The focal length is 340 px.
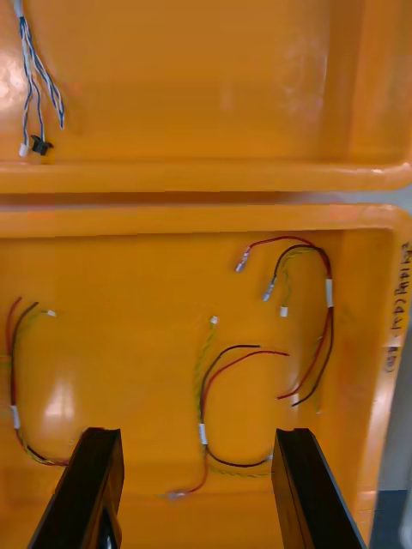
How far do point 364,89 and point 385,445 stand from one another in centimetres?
31.5

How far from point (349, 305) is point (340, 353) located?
1.74 inches

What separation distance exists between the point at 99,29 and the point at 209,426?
0.321 m

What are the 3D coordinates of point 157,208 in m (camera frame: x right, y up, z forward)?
(-0.023, 0.037, 0.190)

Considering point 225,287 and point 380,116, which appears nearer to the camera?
point 380,116

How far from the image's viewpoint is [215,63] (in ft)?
0.740

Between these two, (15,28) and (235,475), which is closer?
(15,28)

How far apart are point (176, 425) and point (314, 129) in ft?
0.887

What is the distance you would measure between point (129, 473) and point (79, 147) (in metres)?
0.293

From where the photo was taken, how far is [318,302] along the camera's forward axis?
0.913ft

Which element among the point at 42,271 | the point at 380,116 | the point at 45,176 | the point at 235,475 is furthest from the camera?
the point at 235,475

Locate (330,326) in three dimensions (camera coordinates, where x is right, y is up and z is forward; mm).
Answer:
(110, -44, 283)

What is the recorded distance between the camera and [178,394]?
298 mm

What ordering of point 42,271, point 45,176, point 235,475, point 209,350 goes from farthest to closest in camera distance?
point 235,475, point 209,350, point 42,271, point 45,176

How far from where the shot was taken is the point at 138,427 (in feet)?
1.004

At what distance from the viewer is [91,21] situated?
215 millimetres

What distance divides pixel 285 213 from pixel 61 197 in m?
0.127

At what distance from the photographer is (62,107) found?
228mm

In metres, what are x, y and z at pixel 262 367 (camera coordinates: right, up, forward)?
(0.055, -0.081, 0.294)

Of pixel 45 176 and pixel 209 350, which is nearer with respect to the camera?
pixel 45 176

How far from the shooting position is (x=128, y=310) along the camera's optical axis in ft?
0.899

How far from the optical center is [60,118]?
23.0cm

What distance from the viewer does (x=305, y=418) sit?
0.310 m
